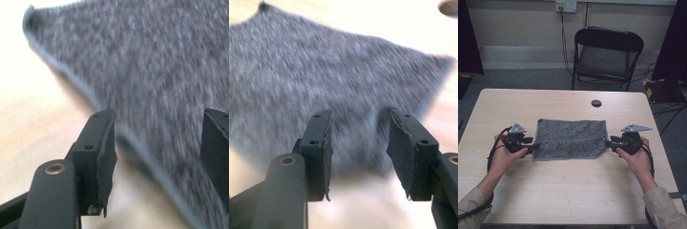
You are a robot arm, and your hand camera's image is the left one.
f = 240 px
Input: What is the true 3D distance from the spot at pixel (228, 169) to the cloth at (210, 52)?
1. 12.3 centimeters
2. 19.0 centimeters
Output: 1.
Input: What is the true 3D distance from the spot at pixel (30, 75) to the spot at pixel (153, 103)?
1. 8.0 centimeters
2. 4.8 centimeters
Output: 1.
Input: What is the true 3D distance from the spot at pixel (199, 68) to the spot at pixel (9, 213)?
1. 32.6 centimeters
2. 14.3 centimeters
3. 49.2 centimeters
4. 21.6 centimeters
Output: 2.
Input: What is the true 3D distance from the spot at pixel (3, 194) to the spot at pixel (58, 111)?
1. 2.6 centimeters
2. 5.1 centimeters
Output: 2.
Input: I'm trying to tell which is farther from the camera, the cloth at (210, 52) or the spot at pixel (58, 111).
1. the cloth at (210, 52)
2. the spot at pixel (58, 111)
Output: 1.
